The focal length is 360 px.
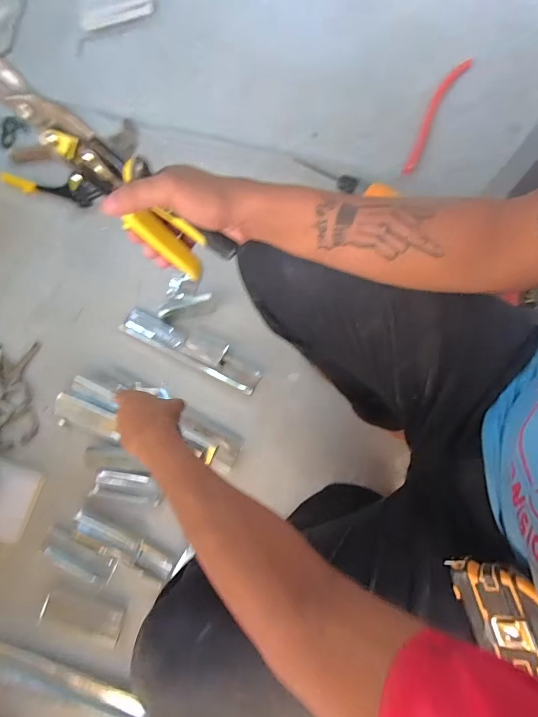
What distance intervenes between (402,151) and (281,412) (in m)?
0.677

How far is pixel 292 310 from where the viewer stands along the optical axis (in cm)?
39.0

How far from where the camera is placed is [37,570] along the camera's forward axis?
2.092 feet

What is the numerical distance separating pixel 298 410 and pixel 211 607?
1.448 ft

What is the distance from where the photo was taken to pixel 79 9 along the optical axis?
2.849 ft

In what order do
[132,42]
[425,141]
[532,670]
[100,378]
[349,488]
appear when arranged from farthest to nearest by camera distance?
[132,42] > [425,141] > [100,378] > [349,488] > [532,670]

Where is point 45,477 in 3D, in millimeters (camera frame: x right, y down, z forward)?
(-431, 229, 685)

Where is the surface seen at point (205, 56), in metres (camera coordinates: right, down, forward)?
(-0.181, -0.855, 0.990)

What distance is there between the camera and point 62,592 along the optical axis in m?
0.633

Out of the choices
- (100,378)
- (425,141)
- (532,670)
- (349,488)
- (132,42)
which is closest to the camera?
(532,670)

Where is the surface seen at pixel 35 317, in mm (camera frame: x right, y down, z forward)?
(-507, -89, 758)

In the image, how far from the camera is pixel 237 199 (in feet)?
0.990

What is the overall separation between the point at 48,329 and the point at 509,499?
83.2cm

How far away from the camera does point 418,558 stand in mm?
362

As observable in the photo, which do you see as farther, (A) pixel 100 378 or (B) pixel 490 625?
(A) pixel 100 378

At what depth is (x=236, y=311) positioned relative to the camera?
0.729m

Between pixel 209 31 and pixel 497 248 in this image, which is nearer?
pixel 497 248

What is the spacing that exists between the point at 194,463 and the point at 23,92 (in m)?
0.344

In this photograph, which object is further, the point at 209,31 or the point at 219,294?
the point at 209,31

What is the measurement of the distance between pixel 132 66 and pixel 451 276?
1136 millimetres

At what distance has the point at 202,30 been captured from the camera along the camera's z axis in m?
0.974

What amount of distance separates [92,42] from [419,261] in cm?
112.7

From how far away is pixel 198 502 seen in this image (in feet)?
1.019
